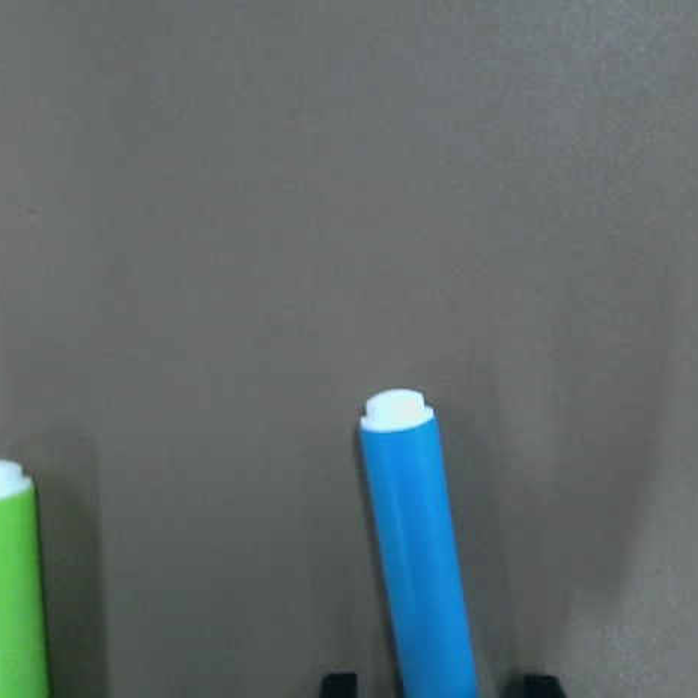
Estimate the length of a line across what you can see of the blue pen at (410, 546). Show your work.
Actual size ≈ 1.6 cm
Edge pixels: (377, 552), (455, 540)
Size in the image = √((455 - 377)² + (552 - 540)²) = 79 px
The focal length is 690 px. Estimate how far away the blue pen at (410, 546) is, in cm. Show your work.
Depth = focal length · actual size / size in the image = 690 · 1.6 / 79 = 14.0 cm
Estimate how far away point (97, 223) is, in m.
0.152
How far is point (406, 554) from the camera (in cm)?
14.1
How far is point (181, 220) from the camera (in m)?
0.151
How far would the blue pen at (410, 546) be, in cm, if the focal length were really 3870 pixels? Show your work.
Depth = focal length · actual size / size in the image = 3870 · 1.6 / 79 = 78.4 cm
